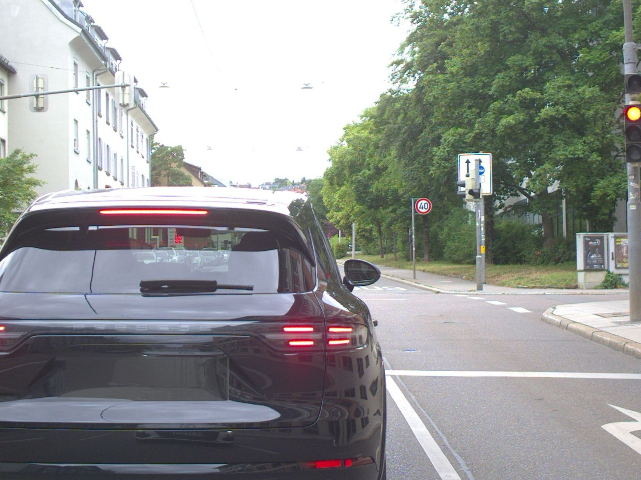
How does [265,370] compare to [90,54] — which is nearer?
[265,370]

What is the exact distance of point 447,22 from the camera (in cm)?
5358

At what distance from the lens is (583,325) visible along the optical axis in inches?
782

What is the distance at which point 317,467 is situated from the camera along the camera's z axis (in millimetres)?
5309

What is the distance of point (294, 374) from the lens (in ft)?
17.7

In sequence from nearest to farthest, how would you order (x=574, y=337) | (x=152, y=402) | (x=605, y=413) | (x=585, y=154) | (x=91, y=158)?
(x=152, y=402)
(x=605, y=413)
(x=574, y=337)
(x=585, y=154)
(x=91, y=158)

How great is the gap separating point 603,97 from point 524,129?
4.85 metres

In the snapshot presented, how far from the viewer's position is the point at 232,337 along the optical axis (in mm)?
5309

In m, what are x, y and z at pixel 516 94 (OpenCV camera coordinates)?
(6.16, -4.57, 43.54)

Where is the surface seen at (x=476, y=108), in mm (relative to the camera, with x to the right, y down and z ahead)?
(4938, -4145, 43827)

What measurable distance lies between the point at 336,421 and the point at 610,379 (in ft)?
29.6

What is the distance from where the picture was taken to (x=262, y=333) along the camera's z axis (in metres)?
5.33

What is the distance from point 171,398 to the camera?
5336 mm

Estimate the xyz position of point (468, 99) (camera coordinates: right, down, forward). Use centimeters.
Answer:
(474, -448, 4441)

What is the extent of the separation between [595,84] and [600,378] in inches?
1134

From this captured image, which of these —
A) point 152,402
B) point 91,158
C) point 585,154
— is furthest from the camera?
point 91,158

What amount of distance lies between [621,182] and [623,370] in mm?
26224

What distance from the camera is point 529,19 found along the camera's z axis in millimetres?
42434

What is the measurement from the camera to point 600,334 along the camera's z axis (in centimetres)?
1858

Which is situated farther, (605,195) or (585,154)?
(605,195)

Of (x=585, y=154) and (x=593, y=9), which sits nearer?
(x=585, y=154)

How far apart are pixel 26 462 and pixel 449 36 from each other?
160ft

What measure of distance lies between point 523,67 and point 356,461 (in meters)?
39.1
